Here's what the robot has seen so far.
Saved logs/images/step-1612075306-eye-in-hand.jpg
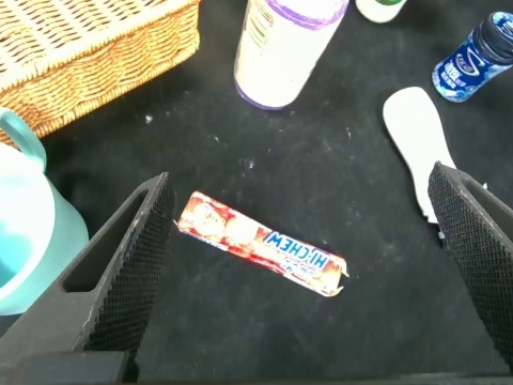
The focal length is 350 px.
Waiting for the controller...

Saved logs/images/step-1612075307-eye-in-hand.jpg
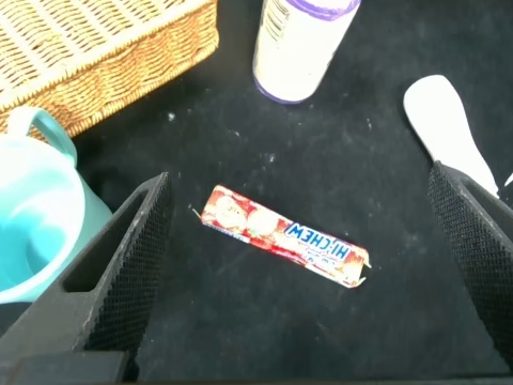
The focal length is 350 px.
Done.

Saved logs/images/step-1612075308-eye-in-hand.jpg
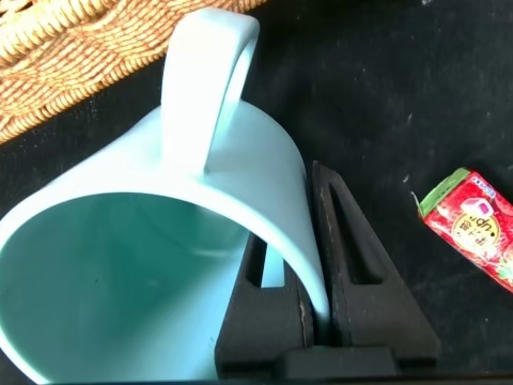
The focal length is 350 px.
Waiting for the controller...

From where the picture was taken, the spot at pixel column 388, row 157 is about 152 mm away.
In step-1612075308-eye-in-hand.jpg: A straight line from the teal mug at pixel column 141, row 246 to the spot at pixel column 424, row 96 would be 135 mm long.
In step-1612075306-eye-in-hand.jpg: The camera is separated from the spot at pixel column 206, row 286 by 251 mm.
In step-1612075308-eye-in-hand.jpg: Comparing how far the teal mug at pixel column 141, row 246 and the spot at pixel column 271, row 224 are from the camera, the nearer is the spot at pixel column 271, row 224.
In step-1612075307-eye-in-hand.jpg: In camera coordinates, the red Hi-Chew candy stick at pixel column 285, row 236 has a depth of 251 mm.
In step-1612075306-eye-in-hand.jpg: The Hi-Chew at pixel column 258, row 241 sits 249 mm from the camera.
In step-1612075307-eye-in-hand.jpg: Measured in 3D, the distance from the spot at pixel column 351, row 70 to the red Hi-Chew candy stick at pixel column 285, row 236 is 184 mm.
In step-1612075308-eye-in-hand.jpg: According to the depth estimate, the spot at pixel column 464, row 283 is 160 mm from the camera.
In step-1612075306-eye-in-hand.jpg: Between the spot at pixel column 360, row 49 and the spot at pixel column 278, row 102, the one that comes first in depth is the spot at pixel column 278, row 102.
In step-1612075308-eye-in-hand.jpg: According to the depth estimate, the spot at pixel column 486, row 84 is 140 mm from the camera.
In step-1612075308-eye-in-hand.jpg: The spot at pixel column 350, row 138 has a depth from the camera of 153 mm.
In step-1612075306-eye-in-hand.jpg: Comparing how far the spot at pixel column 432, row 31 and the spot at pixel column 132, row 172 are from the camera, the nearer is the spot at pixel column 132, row 172.
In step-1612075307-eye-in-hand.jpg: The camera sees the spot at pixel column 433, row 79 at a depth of 307 mm.
